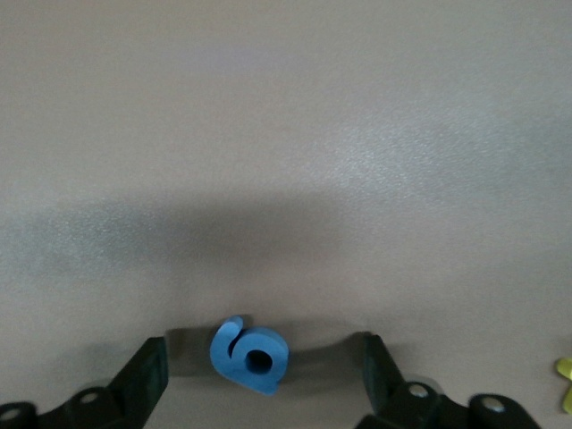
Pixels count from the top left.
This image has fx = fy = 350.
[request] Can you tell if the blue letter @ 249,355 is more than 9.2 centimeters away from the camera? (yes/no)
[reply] yes
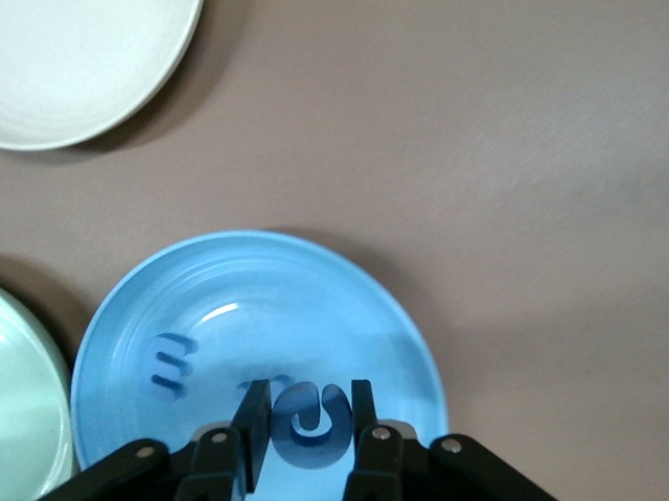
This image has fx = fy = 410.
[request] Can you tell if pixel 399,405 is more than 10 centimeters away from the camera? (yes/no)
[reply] yes
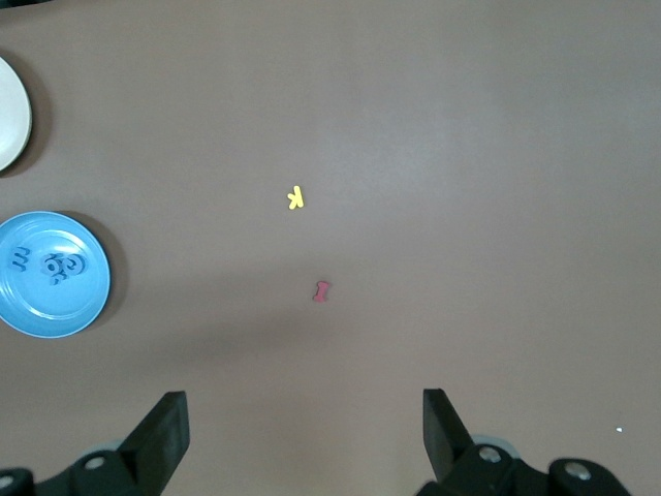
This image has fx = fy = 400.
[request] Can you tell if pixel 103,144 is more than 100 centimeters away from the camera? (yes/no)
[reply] no
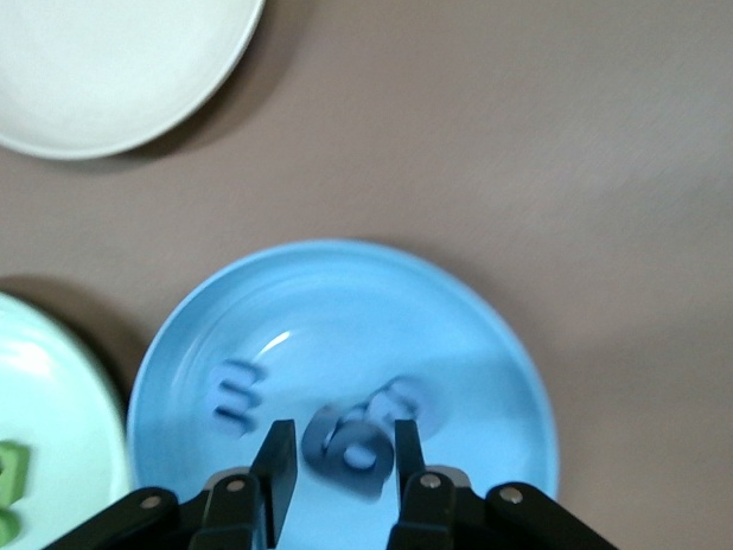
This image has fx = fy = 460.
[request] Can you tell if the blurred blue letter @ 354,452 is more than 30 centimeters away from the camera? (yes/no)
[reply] no
